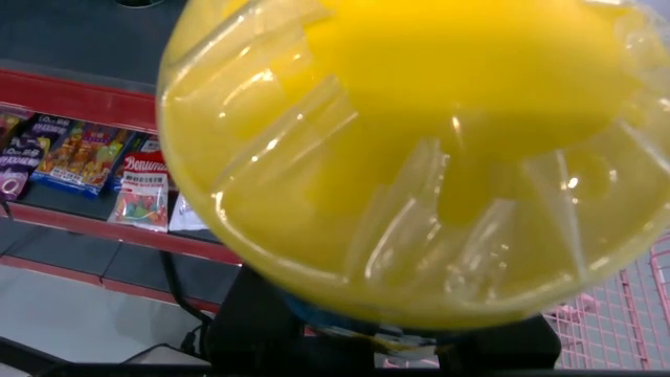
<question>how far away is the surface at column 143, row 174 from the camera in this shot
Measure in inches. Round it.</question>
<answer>28 in</answer>
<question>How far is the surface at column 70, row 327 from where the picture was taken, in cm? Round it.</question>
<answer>108 cm</answer>
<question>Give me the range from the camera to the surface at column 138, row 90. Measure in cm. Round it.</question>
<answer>33 cm</answer>
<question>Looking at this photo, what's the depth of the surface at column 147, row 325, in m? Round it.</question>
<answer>1.08 m</answer>
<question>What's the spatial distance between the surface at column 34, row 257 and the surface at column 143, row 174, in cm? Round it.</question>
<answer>69 cm</answer>
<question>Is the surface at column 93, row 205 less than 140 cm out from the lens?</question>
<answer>yes</answer>
